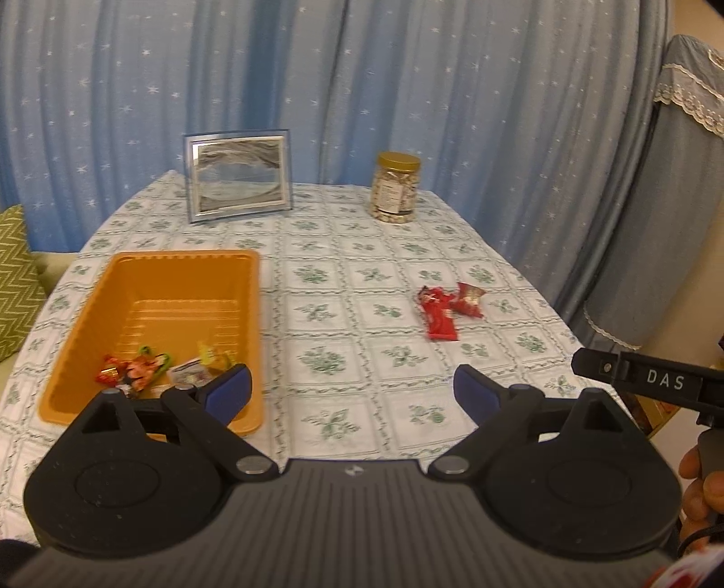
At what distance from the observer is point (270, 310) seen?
0.445 metres

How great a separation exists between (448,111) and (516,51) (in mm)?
356

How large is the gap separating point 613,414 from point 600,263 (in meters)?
1.520

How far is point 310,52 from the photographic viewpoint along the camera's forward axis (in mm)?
673

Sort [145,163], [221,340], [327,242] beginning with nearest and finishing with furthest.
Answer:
1. [221,340]
2. [327,242]
3. [145,163]

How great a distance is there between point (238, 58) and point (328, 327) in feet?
2.420

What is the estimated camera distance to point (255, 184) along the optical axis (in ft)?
2.104

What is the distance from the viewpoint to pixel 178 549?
0.035m

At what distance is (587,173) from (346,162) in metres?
0.977

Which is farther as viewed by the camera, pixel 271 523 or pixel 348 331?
pixel 348 331

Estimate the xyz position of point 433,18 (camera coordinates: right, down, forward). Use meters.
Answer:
(0.218, -0.726, 0.683)

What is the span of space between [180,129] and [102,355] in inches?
27.63

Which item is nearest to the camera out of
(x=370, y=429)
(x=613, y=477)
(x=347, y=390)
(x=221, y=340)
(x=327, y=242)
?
(x=613, y=477)

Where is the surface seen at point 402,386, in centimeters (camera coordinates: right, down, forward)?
(5.5, 11.2, 36.4)

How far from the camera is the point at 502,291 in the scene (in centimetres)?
55.1

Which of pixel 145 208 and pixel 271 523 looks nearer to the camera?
pixel 271 523

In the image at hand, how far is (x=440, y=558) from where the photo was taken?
1.46 inches

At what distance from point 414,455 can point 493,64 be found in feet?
3.523

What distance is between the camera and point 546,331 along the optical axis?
474 mm

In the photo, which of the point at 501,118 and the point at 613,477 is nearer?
the point at 613,477

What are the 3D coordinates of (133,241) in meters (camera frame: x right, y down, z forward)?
(-0.408, -0.084, 0.528)

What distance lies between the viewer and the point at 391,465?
0.061 metres

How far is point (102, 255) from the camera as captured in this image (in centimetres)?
47.8
